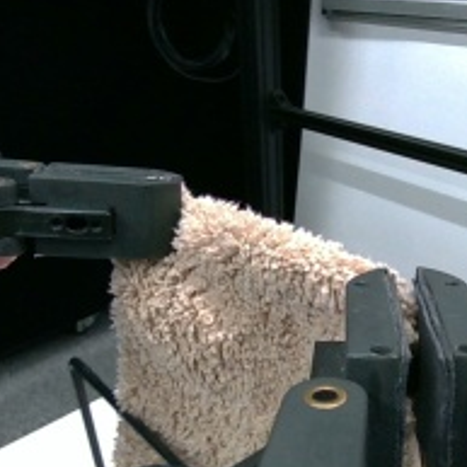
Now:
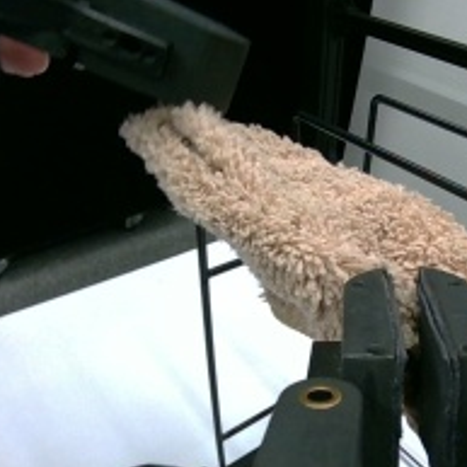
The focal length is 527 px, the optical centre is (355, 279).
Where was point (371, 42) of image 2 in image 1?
[307, 134]
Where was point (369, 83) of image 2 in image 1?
[311, 168]
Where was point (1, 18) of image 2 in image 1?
moved
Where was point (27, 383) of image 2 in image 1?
out of view
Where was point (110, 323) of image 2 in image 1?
out of view
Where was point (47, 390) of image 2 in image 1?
out of view
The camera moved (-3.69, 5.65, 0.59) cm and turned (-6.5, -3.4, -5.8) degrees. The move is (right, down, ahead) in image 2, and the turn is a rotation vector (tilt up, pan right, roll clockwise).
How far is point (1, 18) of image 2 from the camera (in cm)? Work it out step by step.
Same point in image 1: it moved, so can't triangulate
Depth ≈ 12.7 cm
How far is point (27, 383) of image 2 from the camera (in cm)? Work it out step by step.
Same point in image 1: out of view, so can't triangulate
Depth ≈ 42.6 cm
